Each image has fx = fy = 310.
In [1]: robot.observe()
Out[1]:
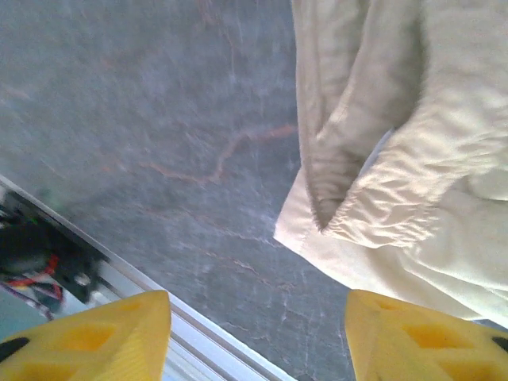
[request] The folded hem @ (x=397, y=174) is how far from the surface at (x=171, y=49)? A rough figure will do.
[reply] 21cm
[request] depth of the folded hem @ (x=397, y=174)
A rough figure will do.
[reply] 12cm
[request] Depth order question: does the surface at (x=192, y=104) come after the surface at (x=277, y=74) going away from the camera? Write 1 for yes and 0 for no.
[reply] 1
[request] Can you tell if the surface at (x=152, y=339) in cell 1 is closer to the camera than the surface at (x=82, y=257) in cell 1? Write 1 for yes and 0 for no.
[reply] 1
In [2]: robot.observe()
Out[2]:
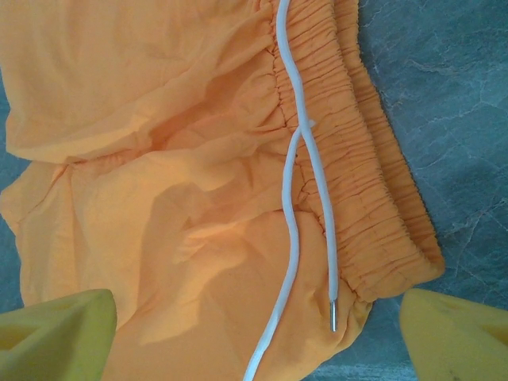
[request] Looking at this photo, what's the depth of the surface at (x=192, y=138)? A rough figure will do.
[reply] 22cm
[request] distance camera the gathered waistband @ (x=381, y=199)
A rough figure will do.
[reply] 14cm
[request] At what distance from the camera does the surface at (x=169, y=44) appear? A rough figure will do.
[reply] 25cm
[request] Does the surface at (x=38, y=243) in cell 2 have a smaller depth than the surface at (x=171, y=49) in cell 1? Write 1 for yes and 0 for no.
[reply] 0
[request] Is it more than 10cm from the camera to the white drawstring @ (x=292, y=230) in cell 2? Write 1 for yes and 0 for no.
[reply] 1
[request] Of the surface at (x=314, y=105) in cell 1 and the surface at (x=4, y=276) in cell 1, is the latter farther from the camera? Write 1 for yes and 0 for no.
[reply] 1
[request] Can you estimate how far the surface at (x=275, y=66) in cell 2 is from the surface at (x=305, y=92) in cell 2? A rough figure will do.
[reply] 3cm
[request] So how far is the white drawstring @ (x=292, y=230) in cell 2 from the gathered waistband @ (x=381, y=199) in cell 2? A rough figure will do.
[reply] 5cm
